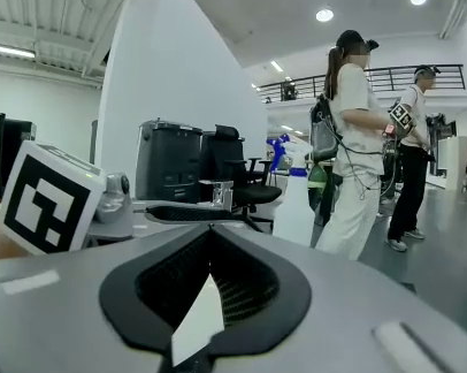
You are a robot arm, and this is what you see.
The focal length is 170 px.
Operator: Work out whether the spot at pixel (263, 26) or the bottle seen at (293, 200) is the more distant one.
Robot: spot at pixel (263, 26)
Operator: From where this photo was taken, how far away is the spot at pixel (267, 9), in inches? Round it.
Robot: 146
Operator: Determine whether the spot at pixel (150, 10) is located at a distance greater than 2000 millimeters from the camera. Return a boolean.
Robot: False
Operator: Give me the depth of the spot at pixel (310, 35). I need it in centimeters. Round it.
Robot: 445
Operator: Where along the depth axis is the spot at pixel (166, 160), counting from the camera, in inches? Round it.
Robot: 54
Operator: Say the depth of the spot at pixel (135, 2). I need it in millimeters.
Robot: 668
